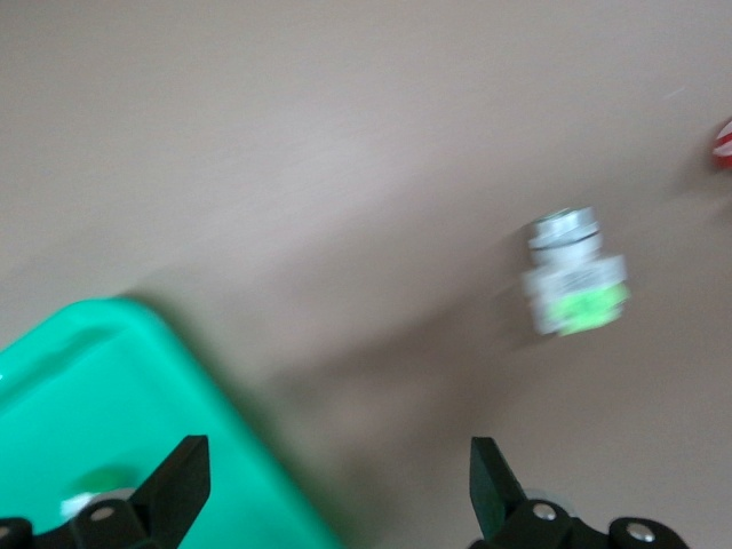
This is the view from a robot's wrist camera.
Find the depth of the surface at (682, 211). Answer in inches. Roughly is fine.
10 inches

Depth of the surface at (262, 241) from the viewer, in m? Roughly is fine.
0.26 metres

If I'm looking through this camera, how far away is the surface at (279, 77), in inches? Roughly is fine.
10 inches

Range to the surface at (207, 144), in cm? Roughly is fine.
25 centimetres

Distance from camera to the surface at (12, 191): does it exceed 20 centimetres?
Yep

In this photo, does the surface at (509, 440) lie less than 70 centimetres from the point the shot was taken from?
Yep

